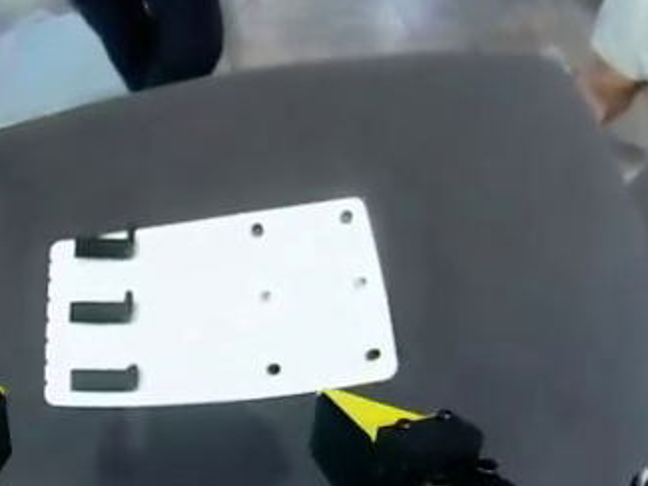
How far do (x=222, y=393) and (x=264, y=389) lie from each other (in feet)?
0.11

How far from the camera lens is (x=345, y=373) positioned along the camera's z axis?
32.4 centimetres

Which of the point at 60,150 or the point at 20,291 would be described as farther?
the point at 60,150

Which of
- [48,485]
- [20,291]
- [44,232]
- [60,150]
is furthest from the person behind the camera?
[60,150]

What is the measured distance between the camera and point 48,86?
1318mm

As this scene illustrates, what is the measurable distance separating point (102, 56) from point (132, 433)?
5.144 feet

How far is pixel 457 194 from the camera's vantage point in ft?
1.31

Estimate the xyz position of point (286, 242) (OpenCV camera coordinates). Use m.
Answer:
(-0.033, -0.001, 0.363)

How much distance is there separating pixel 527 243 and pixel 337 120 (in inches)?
8.95

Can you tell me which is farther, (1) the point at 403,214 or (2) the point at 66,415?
(1) the point at 403,214

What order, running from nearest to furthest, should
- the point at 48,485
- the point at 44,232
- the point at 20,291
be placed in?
1. the point at 48,485
2. the point at 20,291
3. the point at 44,232

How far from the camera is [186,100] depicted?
0.42 meters

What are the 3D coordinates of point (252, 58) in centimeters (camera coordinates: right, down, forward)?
(-21.8, -65.1, 138.4)

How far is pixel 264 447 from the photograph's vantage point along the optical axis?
0.30 metres

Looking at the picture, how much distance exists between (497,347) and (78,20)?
6.472 ft

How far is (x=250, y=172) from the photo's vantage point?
15.45 inches

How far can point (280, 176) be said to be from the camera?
1.290 feet

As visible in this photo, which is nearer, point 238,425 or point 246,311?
point 238,425

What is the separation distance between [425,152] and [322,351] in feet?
0.73

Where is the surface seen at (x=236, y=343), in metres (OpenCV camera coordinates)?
(-0.068, 0.080, 0.326)

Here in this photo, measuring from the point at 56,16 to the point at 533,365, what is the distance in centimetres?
215.1

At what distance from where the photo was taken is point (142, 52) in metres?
0.86

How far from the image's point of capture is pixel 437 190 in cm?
40.0
